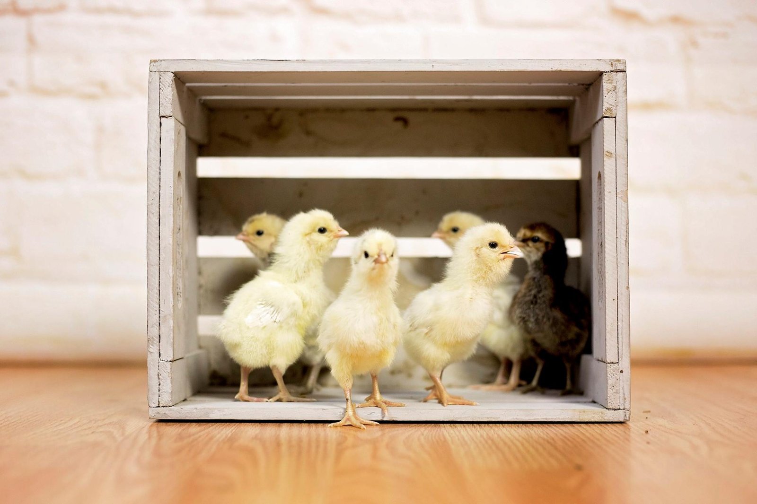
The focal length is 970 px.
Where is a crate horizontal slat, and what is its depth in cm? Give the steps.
Position in the image: (400, 414)
Edges: (150, 410), (623, 410)
Size in pixels = 623 - 150 = 473 px
True size ≈ 27.9 cm
Distance = focal length · true size / size in pixels = 970 · 27.9 / 473 = 57.2 cm
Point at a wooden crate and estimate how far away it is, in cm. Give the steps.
Position in the image: (386, 185)
Edges: (147, 215), (624, 192)
Size in pixels = √((624 - 147)² + (215 - 192)²) = 478 px
True size ≈ 33.1 cm
Distance = focal length · true size / size in pixels = 970 · 33.1 / 478 = 67.2 cm
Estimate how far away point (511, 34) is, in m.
0.776
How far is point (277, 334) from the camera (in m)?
0.600
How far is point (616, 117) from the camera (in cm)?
57.1
